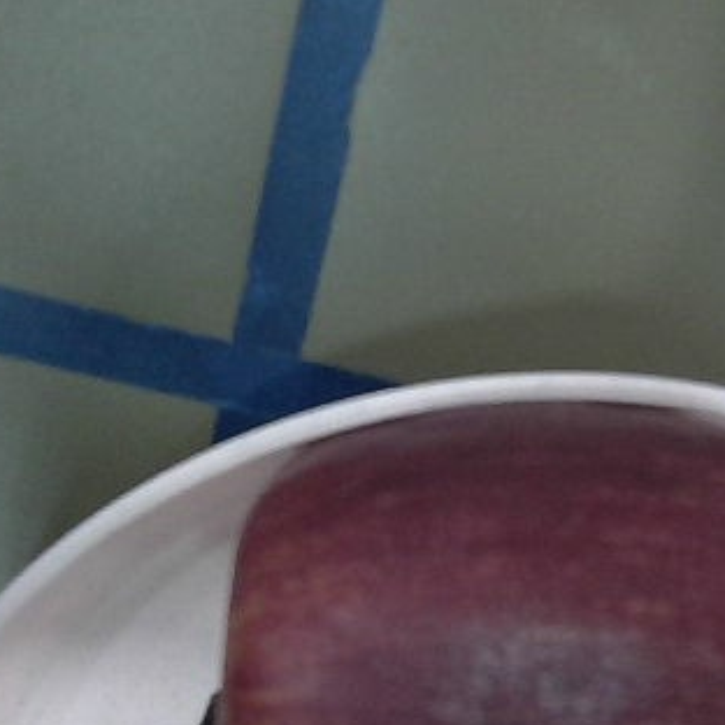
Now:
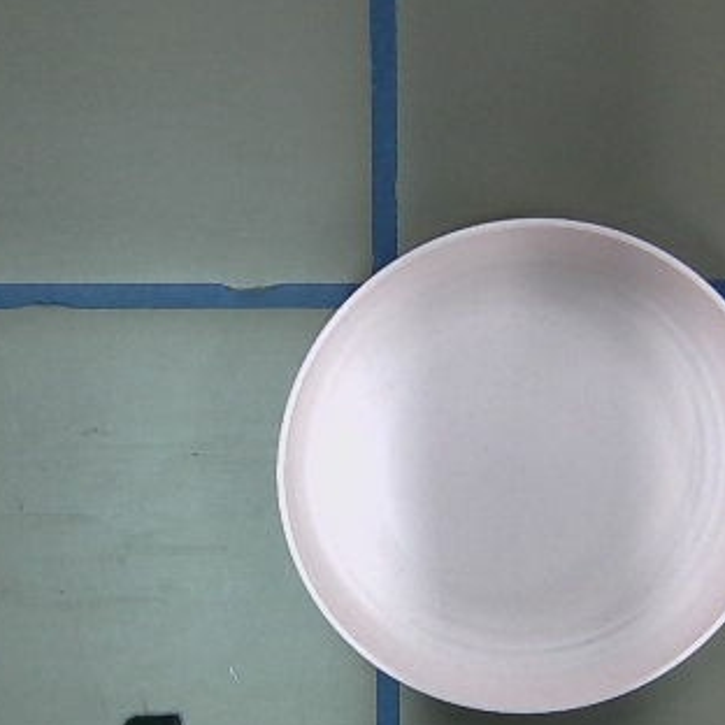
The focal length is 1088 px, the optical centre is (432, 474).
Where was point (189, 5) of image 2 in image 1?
out of view
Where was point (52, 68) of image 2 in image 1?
out of view
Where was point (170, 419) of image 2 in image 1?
out of view
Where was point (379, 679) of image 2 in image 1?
out of view
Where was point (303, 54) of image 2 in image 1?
out of view
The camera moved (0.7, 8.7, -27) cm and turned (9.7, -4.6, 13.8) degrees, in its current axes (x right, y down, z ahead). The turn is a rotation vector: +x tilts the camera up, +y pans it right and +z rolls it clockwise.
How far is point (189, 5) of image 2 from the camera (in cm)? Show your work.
In image 1: out of view, so can't triangulate
Depth ~ 40.1 cm
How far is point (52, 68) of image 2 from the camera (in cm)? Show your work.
In image 1: out of view, so can't triangulate
Depth ~ 40.5 cm
